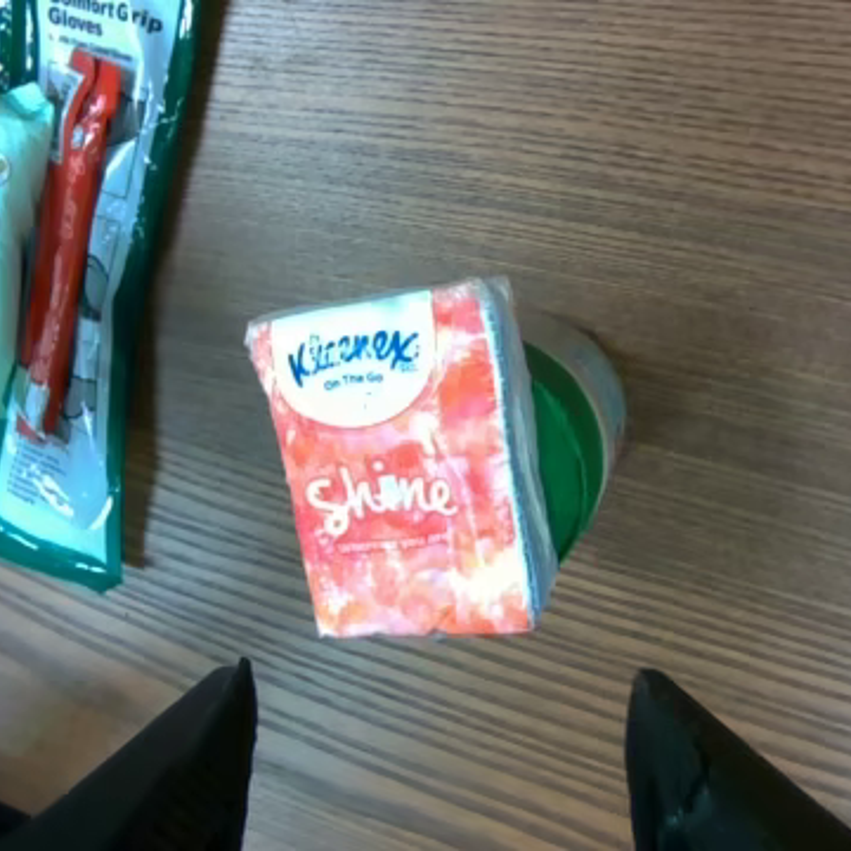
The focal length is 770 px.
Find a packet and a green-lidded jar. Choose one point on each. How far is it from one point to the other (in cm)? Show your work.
Packet: at (391, 369), depth ~ 15.3 cm
Green-lidded jar: at (575, 381), depth ~ 19.2 cm
Difference across the image ~ 4.4 cm
Depth difference = 19.2 - 15.3 = 3.9 cm
Total distance = sqrt(difference across the image**2 + depth difference**2) = sqrt(4.4**2 + 3.9**2) = 5.9 cm
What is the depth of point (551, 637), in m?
0.277
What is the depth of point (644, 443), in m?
0.250
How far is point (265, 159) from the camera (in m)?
0.272
